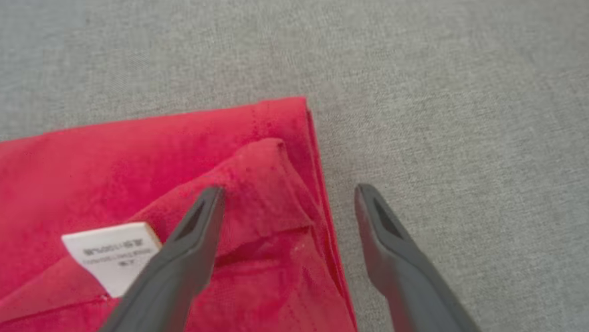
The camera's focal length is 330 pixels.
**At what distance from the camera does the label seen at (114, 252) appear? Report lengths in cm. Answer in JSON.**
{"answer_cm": 10.3}

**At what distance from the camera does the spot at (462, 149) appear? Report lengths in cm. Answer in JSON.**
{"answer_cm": 13.6}

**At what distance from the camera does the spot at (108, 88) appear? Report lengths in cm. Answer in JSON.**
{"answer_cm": 15.4}

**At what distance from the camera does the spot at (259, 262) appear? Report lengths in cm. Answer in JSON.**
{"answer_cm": 12.1}

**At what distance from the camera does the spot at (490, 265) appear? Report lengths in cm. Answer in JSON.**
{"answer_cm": 12.1}

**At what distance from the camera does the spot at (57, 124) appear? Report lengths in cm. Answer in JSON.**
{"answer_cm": 14.9}

